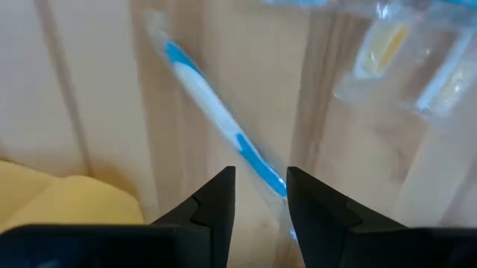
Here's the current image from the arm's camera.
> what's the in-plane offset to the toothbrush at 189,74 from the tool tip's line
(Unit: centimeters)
Left 3.7 centimeters; up 4.0 centimeters
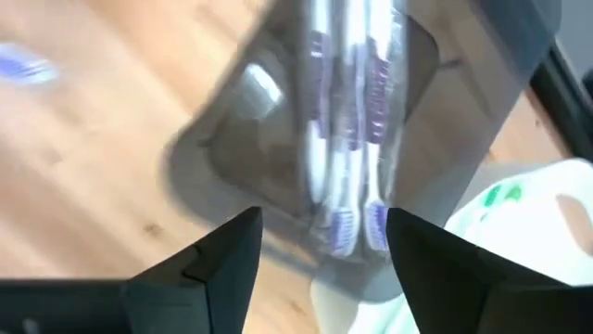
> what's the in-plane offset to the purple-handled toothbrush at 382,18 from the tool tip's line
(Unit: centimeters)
Right 3.7 centimeters; up 7.5 centimeters
